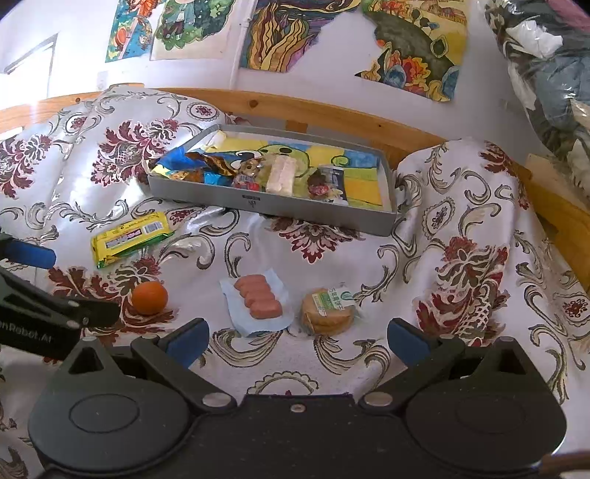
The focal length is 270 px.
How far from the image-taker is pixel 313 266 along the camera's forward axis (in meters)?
0.307

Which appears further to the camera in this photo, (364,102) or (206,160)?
(364,102)

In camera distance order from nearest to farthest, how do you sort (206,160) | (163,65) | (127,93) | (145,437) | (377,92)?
(145,437), (206,160), (127,93), (377,92), (163,65)

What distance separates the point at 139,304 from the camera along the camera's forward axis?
0.228 m

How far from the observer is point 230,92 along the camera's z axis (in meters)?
0.544

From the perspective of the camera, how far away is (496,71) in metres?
0.423

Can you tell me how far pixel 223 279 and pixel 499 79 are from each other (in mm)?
742

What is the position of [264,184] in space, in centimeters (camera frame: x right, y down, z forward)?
(-4.6, -9.3, 35.9)

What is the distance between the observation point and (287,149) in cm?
50.8

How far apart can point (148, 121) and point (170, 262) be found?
1.061 ft

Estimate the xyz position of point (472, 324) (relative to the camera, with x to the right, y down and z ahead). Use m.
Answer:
(0.133, 0.054, 0.175)

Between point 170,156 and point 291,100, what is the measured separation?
0.293 meters

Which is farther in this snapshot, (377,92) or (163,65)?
(163,65)

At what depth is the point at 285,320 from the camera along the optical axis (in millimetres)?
256

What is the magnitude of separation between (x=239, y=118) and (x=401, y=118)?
0.375 m

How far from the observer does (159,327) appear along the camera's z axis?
21.1 centimetres

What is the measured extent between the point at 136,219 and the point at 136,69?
0.664 metres

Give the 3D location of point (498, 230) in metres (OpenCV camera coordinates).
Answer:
(0.215, -0.025, 0.238)

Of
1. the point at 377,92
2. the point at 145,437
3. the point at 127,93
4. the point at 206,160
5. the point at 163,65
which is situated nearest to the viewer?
the point at 145,437

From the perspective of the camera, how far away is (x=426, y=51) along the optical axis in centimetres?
45.7

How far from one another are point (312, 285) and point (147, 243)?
0.666 ft

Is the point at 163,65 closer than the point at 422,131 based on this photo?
No

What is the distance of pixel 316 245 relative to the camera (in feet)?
1.045
